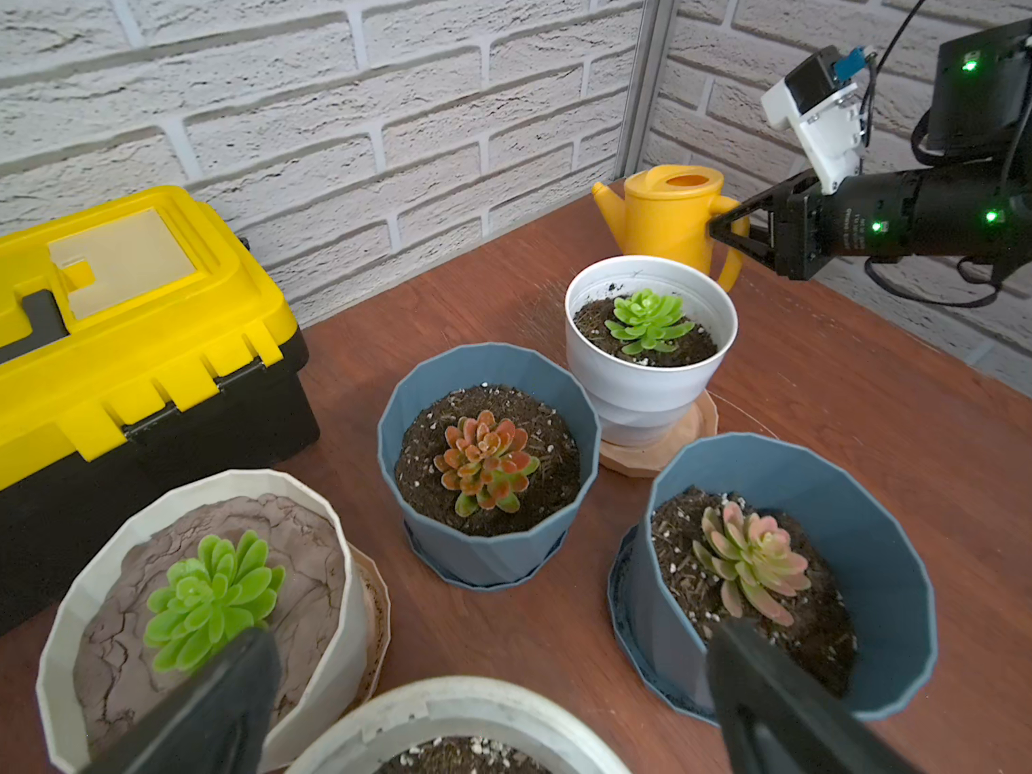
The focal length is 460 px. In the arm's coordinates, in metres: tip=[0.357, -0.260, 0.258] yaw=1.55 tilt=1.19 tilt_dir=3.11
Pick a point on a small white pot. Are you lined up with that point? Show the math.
Small white pot: at (440, 707)
Where the gripper would land if lowered straight down: (489, 721)
Offset right in the picture ≈ -0.020 m
Offset up in the picture ≈ 0.005 m
Picture right, in the arm's axes = (cos(yaw), sin(yaw)) = (cos(1.55), sin(1.55)) = (0.021, 1.000)
Picture up, in the arm's axes = (-sin(yaw), cos(yaw)) = (-1.000, 0.021)
Move = offset right × picture right + offset up × picture up = -0.020 × (0.021, 1.000) + 0.005 × (-1.000, 0.021) = (-0.005, -0.020) m
Target = tip + move = (0.357, -0.260) + (-0.005, -0.020) = (0.352, -0.280) m
Distance to move = √((-0.005)² + (-0.020)²) = 0.021 m
Lined up (within 0.02 m)? 0.021 ≥ 0.02, so no
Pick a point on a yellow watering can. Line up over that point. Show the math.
Yellow watering can: at (671, 201)
Where the gripper would land if lowered straight down: (489, 721)
Offset right in the picture ≈ 0.162 m
Offset up in the picture ≈ 0.359 m
Picture right, in the arm's axes = (cos(yaw), sin(yaw)) = (cos(1.55), sin(1.55)) = (0.021, 1.000)
Picture up, in the arm's axes = (-sin(yaw), cos(yaw)) = (-1.000, 0.021)
Move = offset right × picture right + offset up × picture up = 0.162 × (0.021, 1.000) + 0.359 × (-1.000, 0.021) = (-0.356, 0.170) m
Target = tip + move = (0.357, -0.260) + (-0.356, 0.170) = (0.001, -0.090) m
Distance to move = √((-0.356)² + 0.170²) = 0.395 m
Lined up to begin with (within 0.02 m)? 0.395 ≥ 0.02, so no
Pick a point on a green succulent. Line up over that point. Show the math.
Green succulent: at (214, 599)
Where the gripper would land if lowered straight down: (489, 721)
Offset right in the picture ≈ -0.138 m
Offset up in the picture ≈ 0.050 m
Picture right, in the arm's axes = (cos(yaw), sin(yaw)) = (cos(1.55), sin(1.55)) = (0.021, 1.000)
Picture up, in the arm's axes = (-sin(yaw), cos(yaw)) = (-1.000, 0.021)
Move = offset right × picture right + offset up × picture up = -0.138 × (0.021, 1.000) + 0.050 × (-1.000, 0.021) = (-0.053, -0.137) m
Target = tip + move = (0.357, -0.260) + (-0.053, -0.137) = (0.304, -0.397) m
Distance to move = √((-0.053)² + (-0.137)²) = 0.147 m
Lined up to begin with (within 0.02 m)? 0.147 ≥ 0.02, so no
